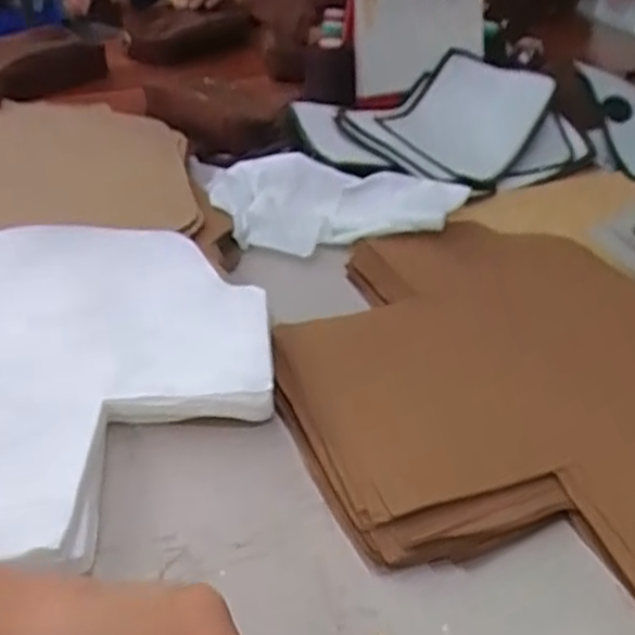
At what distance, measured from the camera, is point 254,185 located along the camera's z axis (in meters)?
0.764

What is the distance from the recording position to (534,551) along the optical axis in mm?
455

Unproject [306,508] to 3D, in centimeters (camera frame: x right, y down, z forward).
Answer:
(-0.7, 11.6, 48.2)

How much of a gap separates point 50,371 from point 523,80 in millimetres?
716

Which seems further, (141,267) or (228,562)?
(141,267)

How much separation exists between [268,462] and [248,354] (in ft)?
0.251

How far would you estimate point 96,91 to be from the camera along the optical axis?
3.655ft

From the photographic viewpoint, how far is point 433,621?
0.419m

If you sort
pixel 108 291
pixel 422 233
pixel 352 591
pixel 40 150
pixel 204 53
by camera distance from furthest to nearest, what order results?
pixel 204 53
pixel 40 150
pixel 422 233
pixel 108 291
pixel 352 591

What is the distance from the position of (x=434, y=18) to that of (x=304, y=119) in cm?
21.6

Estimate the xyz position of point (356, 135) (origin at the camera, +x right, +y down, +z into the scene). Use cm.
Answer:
(3.9, -18.2, 79.6)

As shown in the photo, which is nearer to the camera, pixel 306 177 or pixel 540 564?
pixel 540 564

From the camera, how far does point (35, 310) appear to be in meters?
0.577

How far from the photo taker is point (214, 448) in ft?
1.744

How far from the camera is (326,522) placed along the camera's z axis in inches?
18.71

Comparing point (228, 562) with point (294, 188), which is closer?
point (228, 562)

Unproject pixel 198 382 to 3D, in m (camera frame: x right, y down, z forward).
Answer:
(-0.079, 0.043, 0.524)

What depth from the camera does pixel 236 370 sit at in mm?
532

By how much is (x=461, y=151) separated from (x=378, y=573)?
698 millimetres

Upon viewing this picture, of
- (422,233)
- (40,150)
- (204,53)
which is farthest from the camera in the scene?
(204,53)

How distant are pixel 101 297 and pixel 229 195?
22.5 centimetres

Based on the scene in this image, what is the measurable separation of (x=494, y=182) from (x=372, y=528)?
0.500m

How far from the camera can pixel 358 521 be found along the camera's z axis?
46.8 cm
